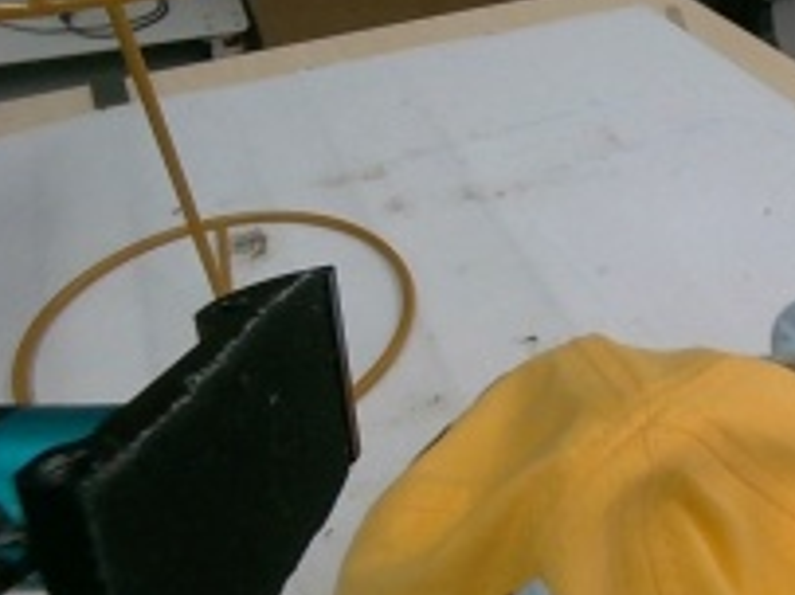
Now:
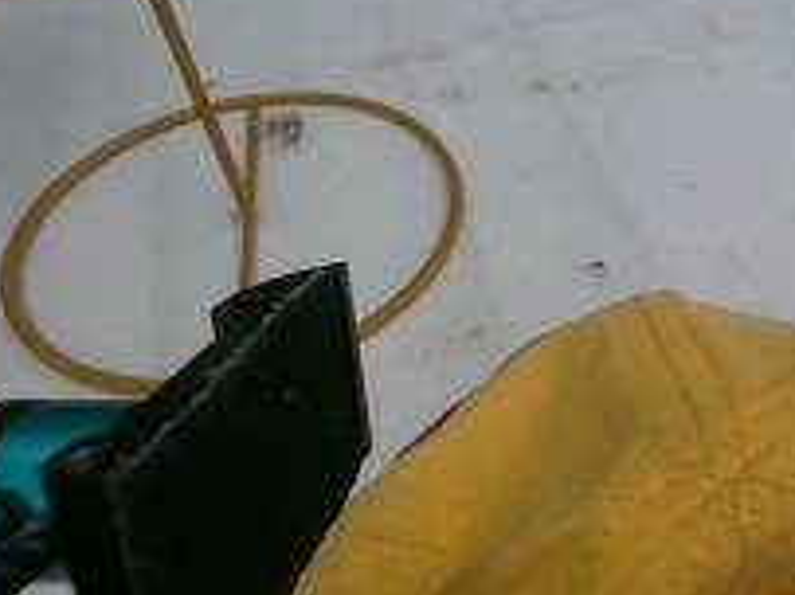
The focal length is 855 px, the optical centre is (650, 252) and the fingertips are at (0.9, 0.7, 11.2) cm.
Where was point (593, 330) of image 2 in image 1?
[544, 362]
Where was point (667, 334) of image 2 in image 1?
[596, 357]
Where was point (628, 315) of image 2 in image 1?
[568, 350]
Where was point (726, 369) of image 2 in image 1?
[635, 370]
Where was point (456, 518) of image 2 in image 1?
[462, 491]
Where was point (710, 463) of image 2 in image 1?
[629, 419]
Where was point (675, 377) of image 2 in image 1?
[603, 378]
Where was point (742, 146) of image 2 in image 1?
[643, 234]
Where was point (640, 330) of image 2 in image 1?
[577, 357]
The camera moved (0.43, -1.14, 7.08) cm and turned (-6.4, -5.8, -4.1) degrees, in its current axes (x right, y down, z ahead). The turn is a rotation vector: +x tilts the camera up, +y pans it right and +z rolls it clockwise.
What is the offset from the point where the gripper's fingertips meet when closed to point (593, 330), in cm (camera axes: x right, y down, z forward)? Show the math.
In image 1: (544, 362)
Lens distortion: small
Corrected for the turn = (544, 362) rotated by (6.4, 5.8, 4.1) degrees = (628, 261)
Disparity in y = 261 - 330 = -69 px
Pixels from centre = 261 - 252 = 9 px
Depth = (focal length * move down - pixels from centre * move ahead) / disparity = (855 * (-1.14) - 9 * 7.08) / (-69) = (-974.7 - 63.72) / (-69) = -1038.42 / (-69) = 15.0 cm
Right of the camera = (x - centre x) * depth / focal length = (593 - 650) * 15.0 / 855 = -1.0 cm
Down from the camera = (y - centre y) * depth / focal length = (330 - 252) * 15.0 / 855 = 1.4 cm
From the fingertips = (right, down, depth) - fingertips = (-1.0, 1.4, 15.0) - (0.9, 0.7, 11.2) = (-1.9, 0.7, 3.8) cm
Would closing now pinch that exact spot? no
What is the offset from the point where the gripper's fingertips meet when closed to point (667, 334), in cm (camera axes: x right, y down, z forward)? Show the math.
In image 1: (596, 357)
Lens distortion: small
Corrected for the turn = (596, 357) rotated by (6.4, 5.8, 4.1) degrees = (679, 260)
Disparity in y = 260 - 334 = -74 px
Pixels from centre = 260 - 252 = 8 px
Depth = (focal length * move down - pixels from centre * move ahead) / disparity = (855 * (-1.14) - 8 * 7.08) / (-74) = (-974.7 - 56.64) / (-74) = -1031.34 / (-74) = 13.9 cm
Right of the camera = (x - centre x) * depth / focal length = (667 - 650) * 13.9 / 855 = 0.3 cm
Down from the camera = (y - centre y) * depth / focal length = (334 - 252) * 13.9 / 855 = 1.3 cm
From the fingertips = (right, down, depth) - fingertips = (0.3, 1.3, 13.9) - (0.9, 0.7, 11.2) = (-0.6, 0.6, 2.7) cm
Would closing now pinch that exact spot? no
